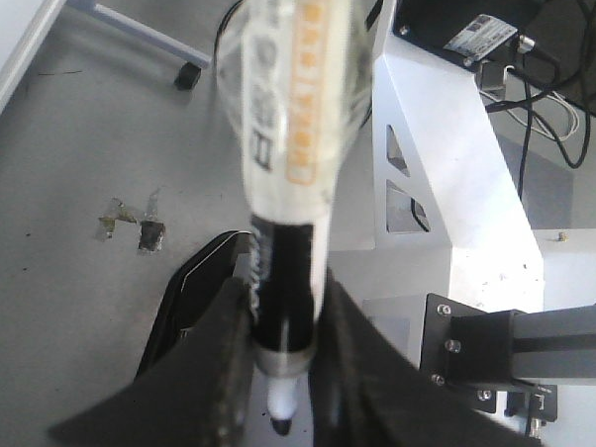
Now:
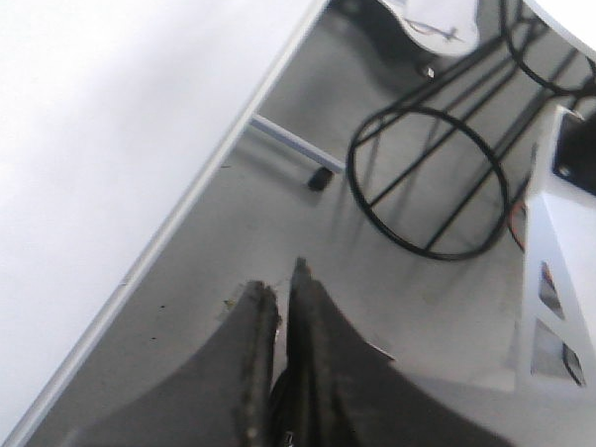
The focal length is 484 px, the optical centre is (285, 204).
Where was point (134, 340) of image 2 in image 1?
[3, 273]
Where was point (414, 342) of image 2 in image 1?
hidden
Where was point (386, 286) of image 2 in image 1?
hidden
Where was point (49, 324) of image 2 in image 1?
out of view
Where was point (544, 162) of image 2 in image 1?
[386, 24]
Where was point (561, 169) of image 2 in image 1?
[401, 29]
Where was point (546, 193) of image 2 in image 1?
[386, 55]
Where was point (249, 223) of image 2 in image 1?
[115, 133]
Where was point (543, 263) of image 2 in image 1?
[388, 127]
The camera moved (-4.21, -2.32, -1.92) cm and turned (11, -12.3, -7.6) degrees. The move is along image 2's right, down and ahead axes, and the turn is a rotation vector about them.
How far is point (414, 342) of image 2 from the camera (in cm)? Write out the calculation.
Same point in image 1: hidden, so can't triangulate
Depth by eye: about 115.9 cm
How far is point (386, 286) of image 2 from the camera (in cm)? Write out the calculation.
Same point in image 1: hidden, so can't triangulate
Depth by eye: about 121.0 cm
